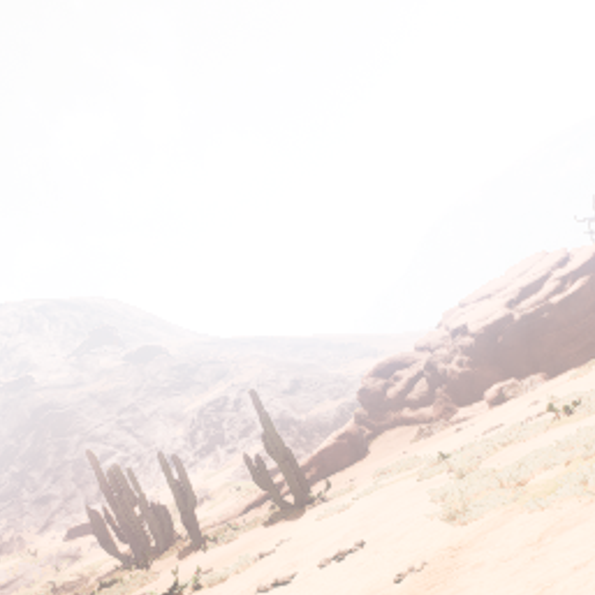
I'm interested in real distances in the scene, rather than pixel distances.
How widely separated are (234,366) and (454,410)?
165 feet

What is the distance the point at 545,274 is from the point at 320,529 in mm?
21320

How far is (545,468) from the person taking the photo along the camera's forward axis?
993cm

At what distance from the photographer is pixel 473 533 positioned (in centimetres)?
795

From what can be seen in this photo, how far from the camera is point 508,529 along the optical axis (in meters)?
7.39

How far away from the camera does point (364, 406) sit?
3577 cm

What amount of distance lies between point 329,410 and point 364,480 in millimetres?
42143

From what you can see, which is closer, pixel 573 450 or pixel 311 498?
pixel 573 450

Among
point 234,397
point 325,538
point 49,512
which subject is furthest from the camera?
point 234,397

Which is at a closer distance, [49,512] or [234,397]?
[49,512]

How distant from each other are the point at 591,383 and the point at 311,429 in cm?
4416

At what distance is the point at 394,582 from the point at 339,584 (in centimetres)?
132

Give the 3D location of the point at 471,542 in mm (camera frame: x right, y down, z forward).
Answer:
(1829, 2592, 7488)

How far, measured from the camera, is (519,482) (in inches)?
377

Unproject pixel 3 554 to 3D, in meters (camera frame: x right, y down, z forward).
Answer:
(-23.48, 20.42, 54.99)

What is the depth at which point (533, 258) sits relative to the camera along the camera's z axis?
118 feet

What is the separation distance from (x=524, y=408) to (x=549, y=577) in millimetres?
15494

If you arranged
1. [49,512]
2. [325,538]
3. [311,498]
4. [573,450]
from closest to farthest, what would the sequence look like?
[573,450] → [325,538] → [311,498] → [49,512]

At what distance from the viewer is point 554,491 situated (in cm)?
821

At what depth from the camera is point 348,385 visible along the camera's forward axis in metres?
68.6

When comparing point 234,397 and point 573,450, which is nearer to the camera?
point 573,450

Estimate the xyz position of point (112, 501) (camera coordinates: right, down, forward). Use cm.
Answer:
(-847, 935, 3230)

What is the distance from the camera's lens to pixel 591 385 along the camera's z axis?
18.3 m
